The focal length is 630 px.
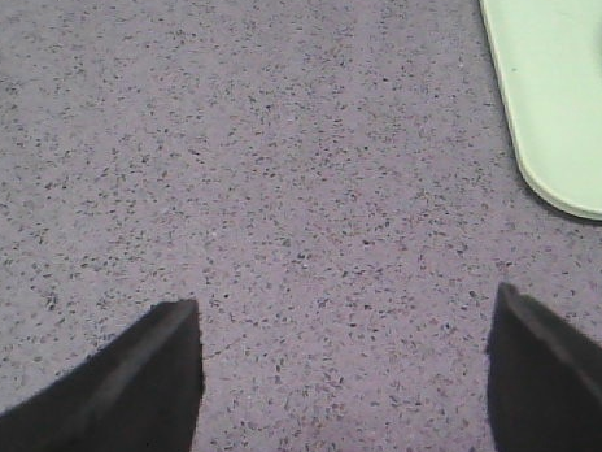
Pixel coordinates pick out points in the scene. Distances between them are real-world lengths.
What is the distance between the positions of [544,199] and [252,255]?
0.475ft

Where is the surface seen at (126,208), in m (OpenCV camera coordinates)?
(-0.079, -0.008, 0.297)

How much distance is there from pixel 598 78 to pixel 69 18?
0.316 m

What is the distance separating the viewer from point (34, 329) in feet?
0.856

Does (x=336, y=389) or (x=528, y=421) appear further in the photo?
(x=336, y=389)

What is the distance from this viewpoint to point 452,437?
241mm

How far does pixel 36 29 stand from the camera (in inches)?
14.58

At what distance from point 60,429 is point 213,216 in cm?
22.2

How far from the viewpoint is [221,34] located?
37.7 cm

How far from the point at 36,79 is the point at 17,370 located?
16.5cm

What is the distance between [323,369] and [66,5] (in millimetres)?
272

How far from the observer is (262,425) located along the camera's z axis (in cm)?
24.1

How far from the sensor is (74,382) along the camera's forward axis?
8.7 cm

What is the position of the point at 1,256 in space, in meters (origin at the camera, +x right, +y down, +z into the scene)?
(-0.125, 0.012, 0.280)

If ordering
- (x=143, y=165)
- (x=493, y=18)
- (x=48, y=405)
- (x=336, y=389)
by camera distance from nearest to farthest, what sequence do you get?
(x=48, y=405) < (x=336, y=389) < (x=143, y=165) < (x=493, y=18)

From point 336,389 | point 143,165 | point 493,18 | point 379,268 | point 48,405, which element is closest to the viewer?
point 48,405

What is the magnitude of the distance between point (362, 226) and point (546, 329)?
20.0cm

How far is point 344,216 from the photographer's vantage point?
0.300 metres

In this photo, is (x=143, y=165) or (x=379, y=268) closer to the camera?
(x=379, y=268)

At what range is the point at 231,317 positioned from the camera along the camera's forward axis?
266 millimetres

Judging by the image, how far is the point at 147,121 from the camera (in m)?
0.331

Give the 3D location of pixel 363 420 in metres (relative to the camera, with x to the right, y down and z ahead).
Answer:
(0.024, 0.073, 0.244)

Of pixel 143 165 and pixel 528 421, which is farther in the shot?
pixel 143 165
